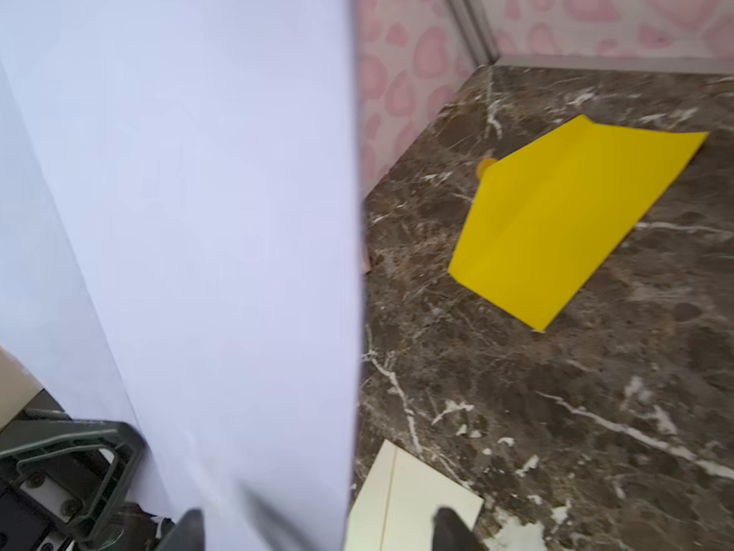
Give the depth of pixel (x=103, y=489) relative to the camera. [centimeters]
about 17.7 cm

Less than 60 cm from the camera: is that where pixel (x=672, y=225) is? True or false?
true

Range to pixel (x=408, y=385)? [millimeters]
about 456 mm

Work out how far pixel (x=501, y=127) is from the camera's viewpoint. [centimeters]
about 59.0 cm

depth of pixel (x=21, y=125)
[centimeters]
about 7.5 cm

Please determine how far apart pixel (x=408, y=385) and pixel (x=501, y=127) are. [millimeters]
about 347 mm

